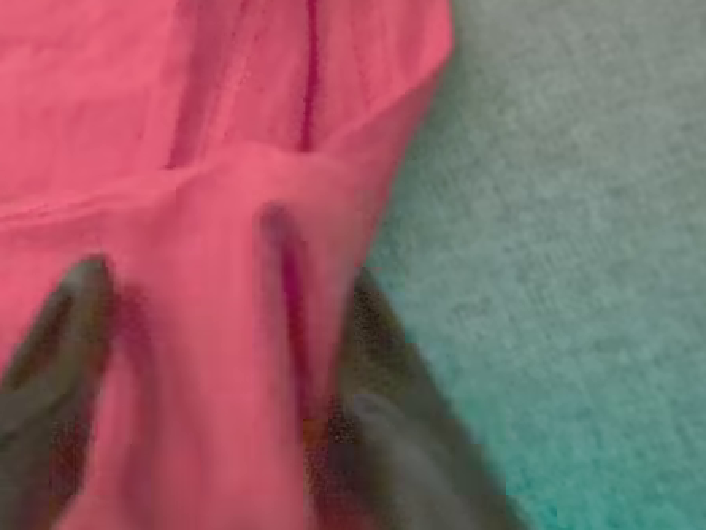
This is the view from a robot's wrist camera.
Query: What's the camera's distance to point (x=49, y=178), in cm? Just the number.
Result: 13.9
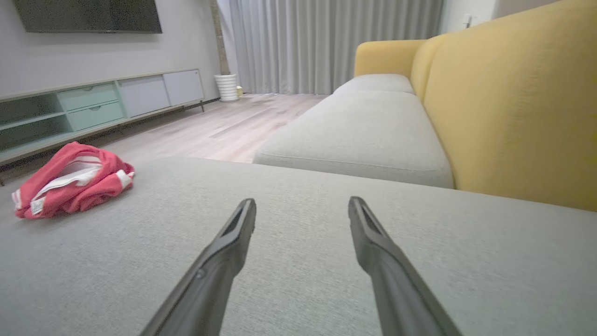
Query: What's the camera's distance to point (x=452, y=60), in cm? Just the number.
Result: 82.3
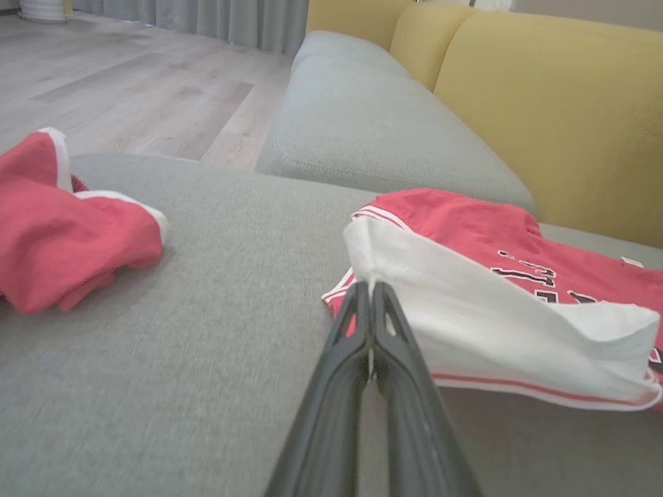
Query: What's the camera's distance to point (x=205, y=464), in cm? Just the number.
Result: 16.3
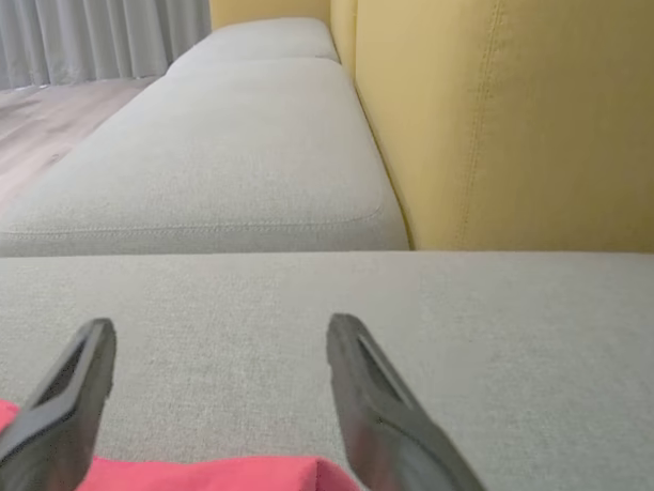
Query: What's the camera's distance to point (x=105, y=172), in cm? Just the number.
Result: 71.8
